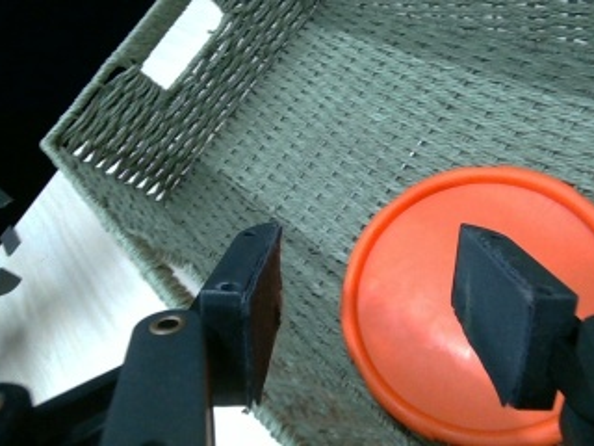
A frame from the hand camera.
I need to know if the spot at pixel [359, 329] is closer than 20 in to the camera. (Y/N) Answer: Y
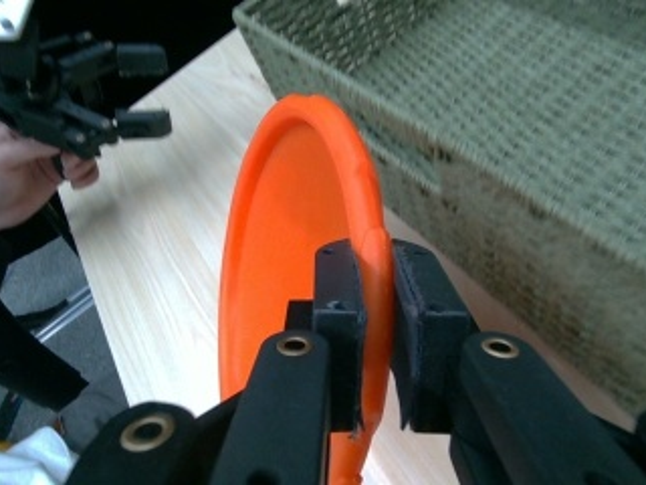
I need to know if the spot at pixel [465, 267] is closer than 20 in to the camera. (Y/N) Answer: Y
